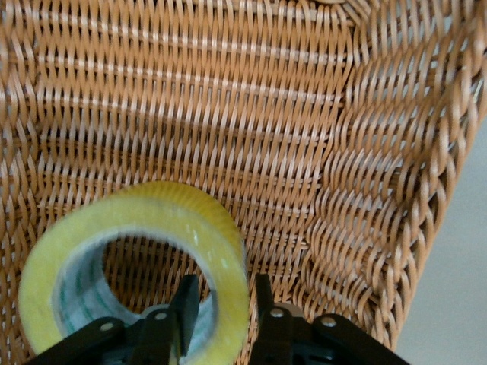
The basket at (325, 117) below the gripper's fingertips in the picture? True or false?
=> False.
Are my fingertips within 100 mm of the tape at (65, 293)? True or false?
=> true
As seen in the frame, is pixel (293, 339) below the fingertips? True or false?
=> True.
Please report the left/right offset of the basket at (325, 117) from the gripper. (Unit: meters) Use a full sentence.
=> The arm's lateral step to align the jaws with the basket at (325, 117) is 0.057 m right.
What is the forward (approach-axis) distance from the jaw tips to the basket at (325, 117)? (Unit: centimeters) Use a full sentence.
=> To be level with the basket at (325, 117), the gripper must still advance 1.6 cm.
